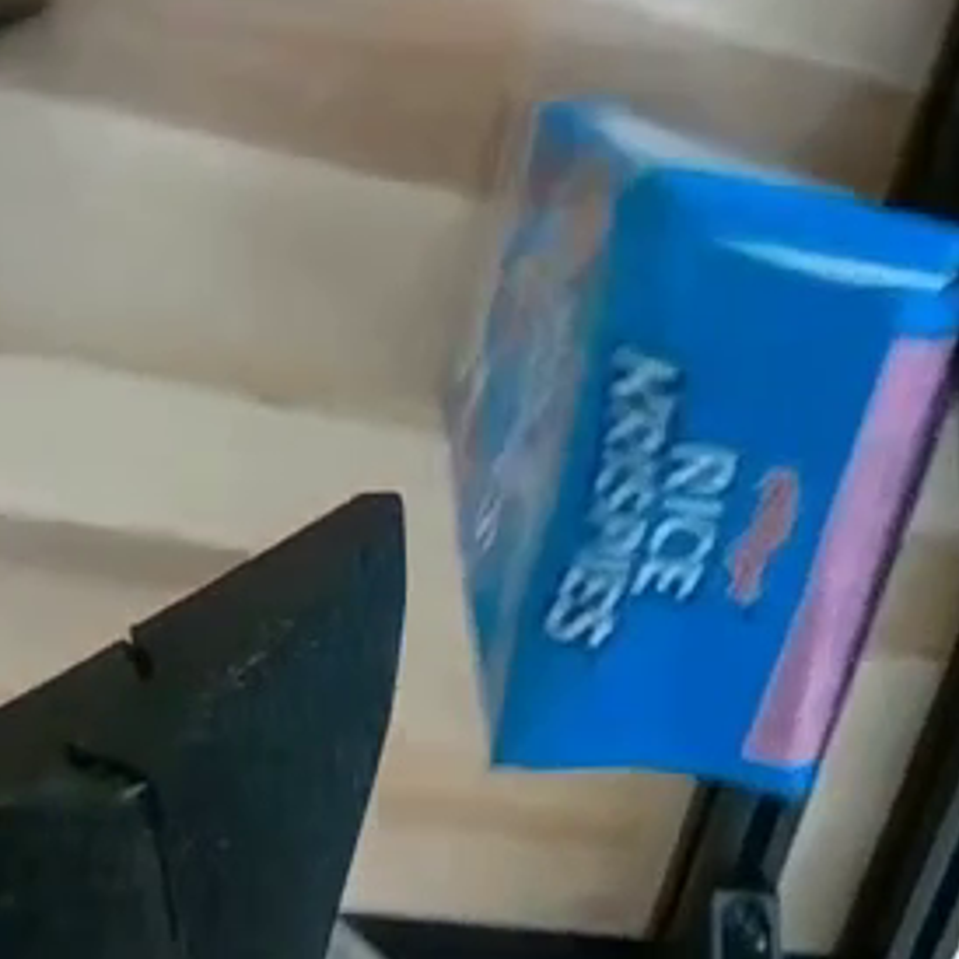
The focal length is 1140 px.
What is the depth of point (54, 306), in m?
0.233
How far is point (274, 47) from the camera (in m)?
0.223
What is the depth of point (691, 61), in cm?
23.5
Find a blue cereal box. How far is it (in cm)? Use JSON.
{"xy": [701, 498], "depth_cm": 12.2}
